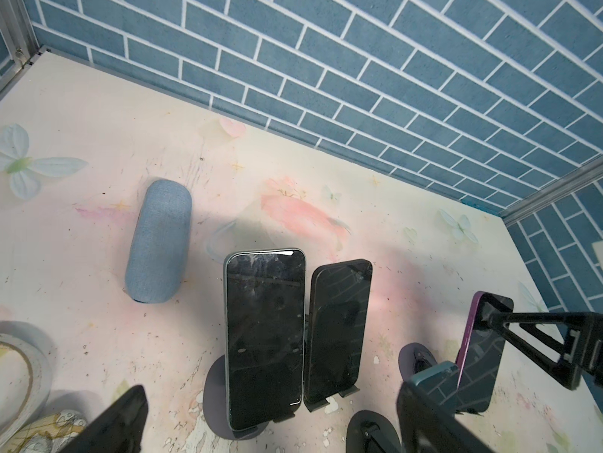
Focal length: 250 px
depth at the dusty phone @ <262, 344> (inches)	8.0
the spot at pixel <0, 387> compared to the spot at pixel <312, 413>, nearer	spot at pixel <0, 387>
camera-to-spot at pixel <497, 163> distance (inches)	27.4
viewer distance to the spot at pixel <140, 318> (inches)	10.3
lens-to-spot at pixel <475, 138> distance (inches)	24.9
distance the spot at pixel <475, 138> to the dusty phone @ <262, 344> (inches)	25.7
